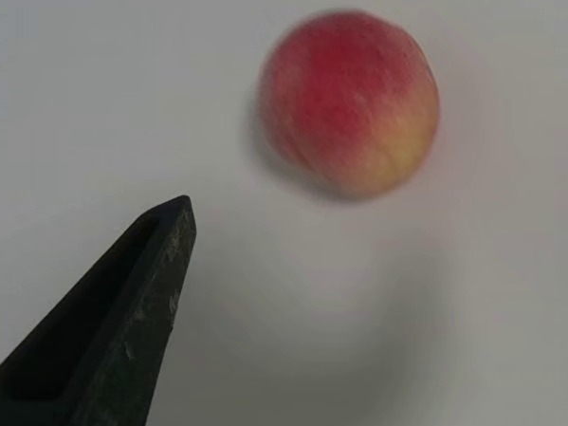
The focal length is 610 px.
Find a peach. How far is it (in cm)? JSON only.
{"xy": [348, 93], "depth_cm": 21.6}
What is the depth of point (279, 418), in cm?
27.3
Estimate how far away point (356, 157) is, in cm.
22.6
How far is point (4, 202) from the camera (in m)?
0.345
